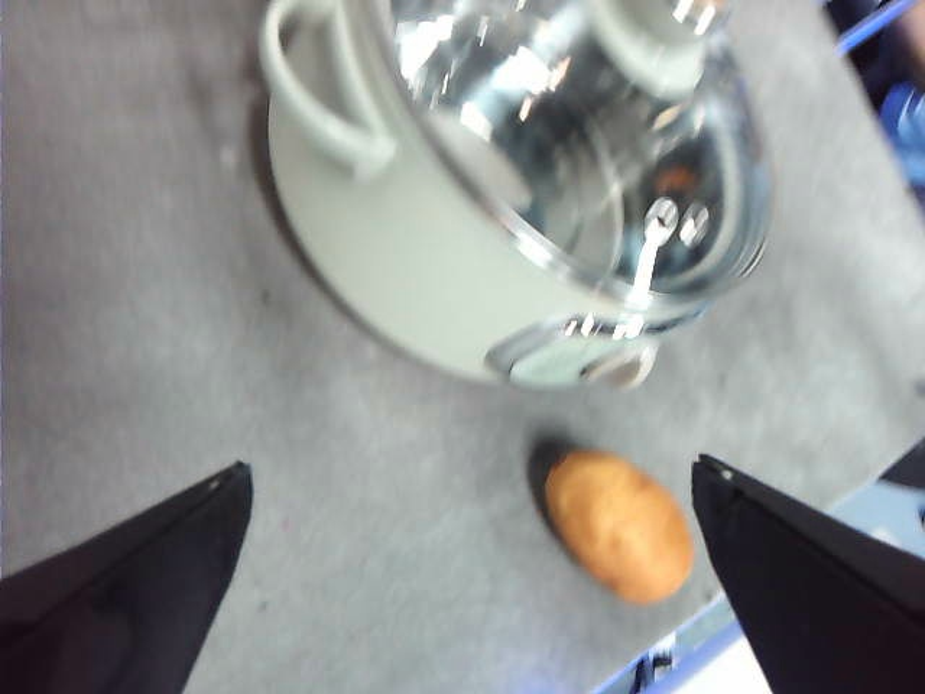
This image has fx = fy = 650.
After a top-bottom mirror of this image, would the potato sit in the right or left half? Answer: right
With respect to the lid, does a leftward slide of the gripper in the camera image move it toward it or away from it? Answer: away from it
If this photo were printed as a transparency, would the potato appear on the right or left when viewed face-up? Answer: right
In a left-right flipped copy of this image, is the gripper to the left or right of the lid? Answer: right
